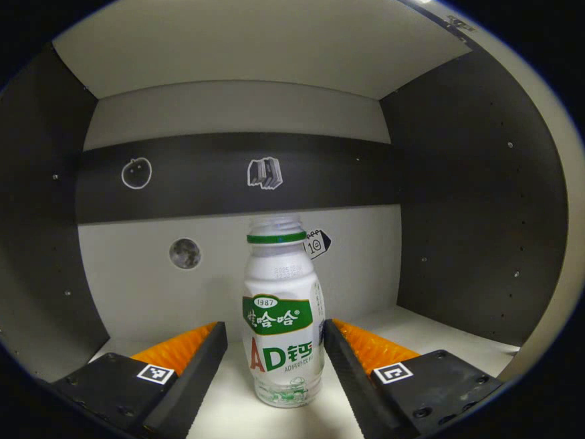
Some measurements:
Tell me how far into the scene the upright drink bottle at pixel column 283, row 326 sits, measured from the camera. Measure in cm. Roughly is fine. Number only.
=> 11
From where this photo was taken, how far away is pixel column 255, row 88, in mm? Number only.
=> 254
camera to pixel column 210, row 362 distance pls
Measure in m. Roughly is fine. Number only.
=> 0.10
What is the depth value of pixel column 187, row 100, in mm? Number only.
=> 225
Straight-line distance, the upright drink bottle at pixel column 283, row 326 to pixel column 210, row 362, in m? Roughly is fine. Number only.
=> 0.06
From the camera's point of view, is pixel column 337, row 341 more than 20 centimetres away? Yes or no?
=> no
